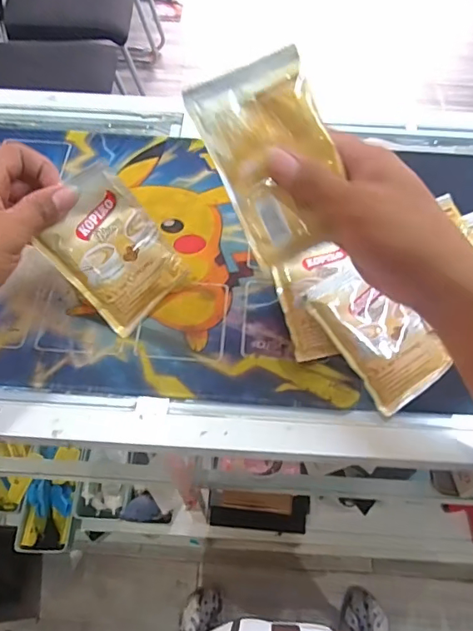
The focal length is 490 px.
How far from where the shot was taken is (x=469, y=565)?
1.178 m

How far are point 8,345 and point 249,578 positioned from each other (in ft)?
3.493

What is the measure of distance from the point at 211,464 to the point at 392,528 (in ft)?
1.765

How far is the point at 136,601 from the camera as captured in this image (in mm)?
1219

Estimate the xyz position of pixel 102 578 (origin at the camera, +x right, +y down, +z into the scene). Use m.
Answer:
(-0.337, 0.664, 1.225)

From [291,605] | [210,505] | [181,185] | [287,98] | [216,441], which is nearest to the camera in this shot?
[287,98]

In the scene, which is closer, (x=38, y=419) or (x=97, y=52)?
(x=38, y=419)

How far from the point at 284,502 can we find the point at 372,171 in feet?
2.813

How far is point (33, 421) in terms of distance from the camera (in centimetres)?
38.0

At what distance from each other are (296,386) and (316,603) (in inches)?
41.69

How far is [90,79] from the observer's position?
173.4 centimetres

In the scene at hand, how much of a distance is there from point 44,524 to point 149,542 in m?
0.351

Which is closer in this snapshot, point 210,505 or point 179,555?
point 210,505

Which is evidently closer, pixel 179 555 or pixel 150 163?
pixel 150 163

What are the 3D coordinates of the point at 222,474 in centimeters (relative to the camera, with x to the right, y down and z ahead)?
(-3.0, 34.1, 104.5)

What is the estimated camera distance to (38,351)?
0.407 m

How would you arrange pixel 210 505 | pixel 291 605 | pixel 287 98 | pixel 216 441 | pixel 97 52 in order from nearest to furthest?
pixel 287 98, pixel 216 441, pixel 210 505, pixel 291 605, pixel 97 52

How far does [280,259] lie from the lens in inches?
12.96

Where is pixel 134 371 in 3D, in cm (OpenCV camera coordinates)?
(-8.4, 4.6, 40.1)

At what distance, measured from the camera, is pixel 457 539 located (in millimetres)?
1192

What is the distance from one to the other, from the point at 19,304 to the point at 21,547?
72.6 centimetres

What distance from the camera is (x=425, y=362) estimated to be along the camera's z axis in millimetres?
399

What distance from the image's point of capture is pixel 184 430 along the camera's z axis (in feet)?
1.249
